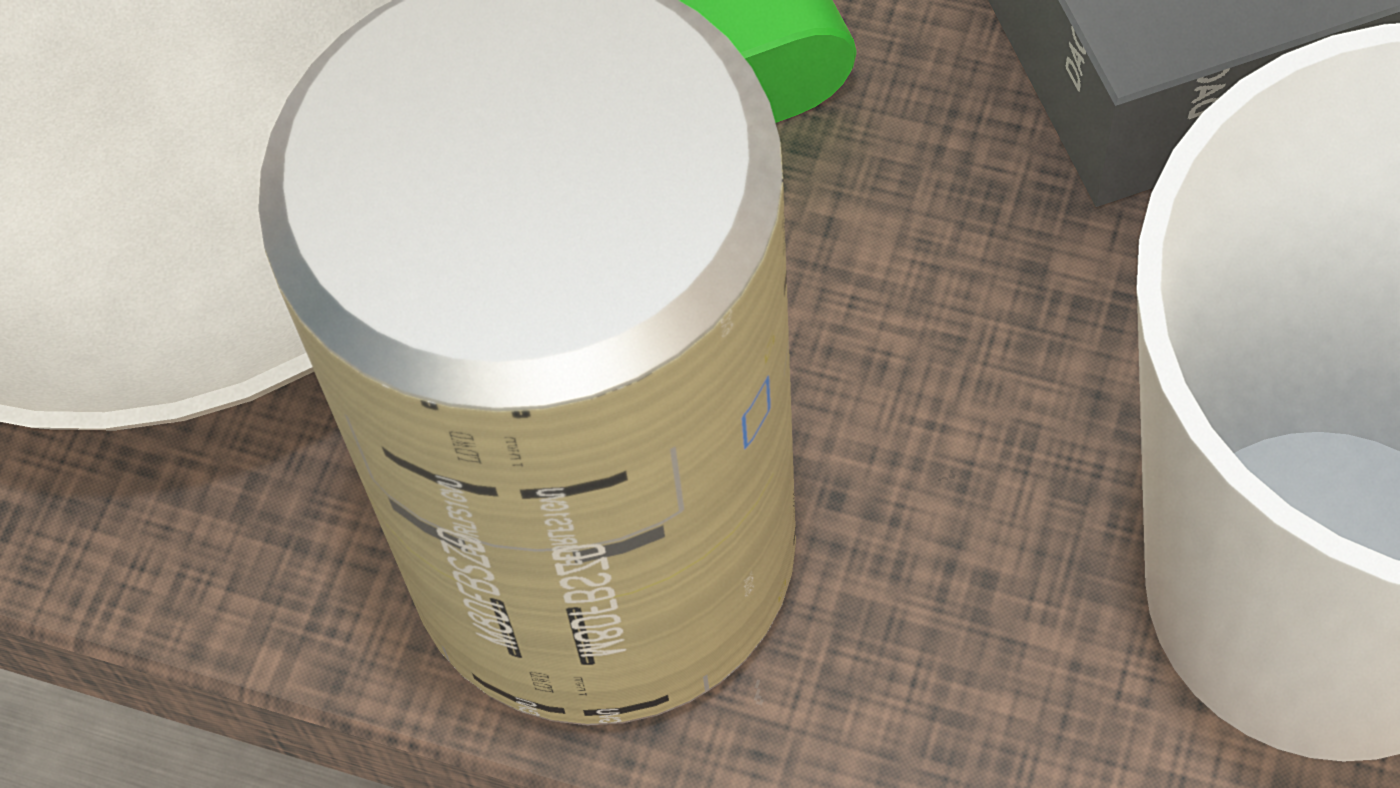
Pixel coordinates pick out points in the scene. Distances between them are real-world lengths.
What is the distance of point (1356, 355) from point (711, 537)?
0.118m

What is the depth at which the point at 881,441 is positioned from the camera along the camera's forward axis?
398 millimetres

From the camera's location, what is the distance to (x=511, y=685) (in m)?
0.363

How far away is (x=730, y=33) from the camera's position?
409 millimetres

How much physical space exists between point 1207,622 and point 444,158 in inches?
5.30

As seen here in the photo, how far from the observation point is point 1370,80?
31.8 centimetres

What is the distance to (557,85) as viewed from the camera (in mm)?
288

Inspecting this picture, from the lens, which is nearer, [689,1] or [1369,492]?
[1369,492]

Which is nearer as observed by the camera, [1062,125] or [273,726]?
[273,726]

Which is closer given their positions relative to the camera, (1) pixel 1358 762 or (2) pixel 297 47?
(1) pixel 1358 762

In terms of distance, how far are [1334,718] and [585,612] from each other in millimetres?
113

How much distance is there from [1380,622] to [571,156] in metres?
0.119

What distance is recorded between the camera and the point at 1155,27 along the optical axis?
1.293ft

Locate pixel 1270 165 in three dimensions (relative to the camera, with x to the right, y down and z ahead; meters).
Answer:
(0.081, -0.033, 0.326)

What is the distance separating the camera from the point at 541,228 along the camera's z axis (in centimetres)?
27.8

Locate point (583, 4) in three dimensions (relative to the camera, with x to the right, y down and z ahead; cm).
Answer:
(-1.5, -5.0, 29.3)

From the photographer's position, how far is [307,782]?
123.1 cm

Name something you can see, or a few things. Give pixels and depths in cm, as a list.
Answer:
- can (552, 334): 27.1 cm
